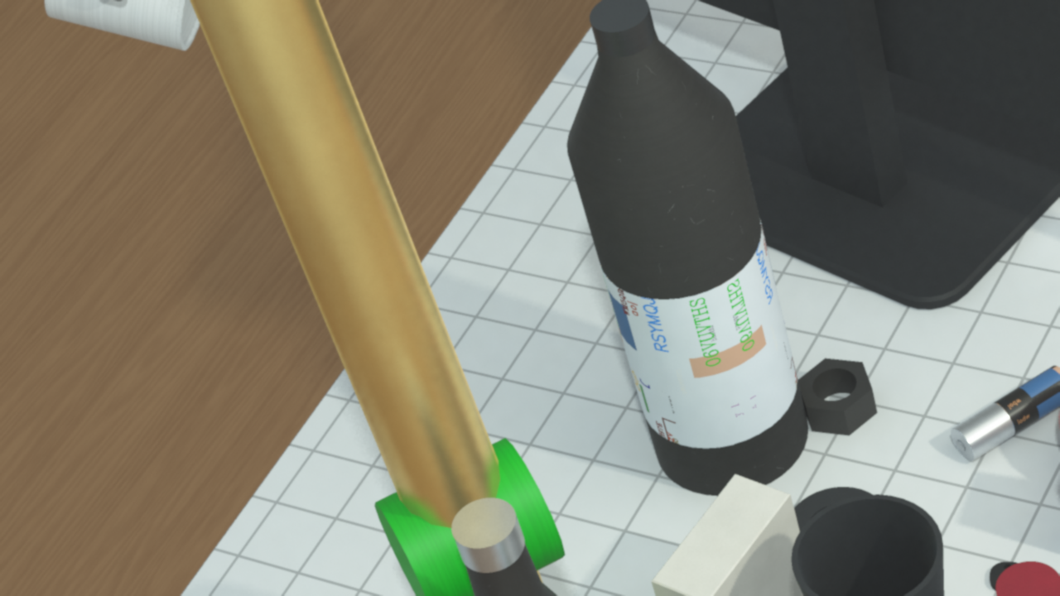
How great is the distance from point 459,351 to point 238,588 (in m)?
0.206

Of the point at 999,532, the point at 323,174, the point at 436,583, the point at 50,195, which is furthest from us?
the point at 50,195

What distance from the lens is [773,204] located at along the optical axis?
5.504ft

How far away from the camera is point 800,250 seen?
64.71 inches

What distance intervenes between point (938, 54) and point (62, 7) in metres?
0.496

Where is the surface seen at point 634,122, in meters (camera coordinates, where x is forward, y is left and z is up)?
(1.364, -0.052, 0.087)

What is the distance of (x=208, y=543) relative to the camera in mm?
2776

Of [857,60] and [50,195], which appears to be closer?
[857,60]

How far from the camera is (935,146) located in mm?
1681

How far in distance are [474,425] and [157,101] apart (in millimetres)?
2102

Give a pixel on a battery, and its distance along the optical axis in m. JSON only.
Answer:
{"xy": [1008, 415], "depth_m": 1.498}

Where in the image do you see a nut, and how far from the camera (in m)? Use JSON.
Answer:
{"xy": [843, 409], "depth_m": 1.527}

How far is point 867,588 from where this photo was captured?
1.407 meters

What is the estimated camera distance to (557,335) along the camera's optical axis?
165.3 cm

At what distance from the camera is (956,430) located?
149.8 cm

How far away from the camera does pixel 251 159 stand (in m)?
3.210

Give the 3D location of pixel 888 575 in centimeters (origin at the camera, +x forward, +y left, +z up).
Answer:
(140.1, -18.3, -14.2)

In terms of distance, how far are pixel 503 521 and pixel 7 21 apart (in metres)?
2.432

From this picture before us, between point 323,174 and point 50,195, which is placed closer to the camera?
point 323,174
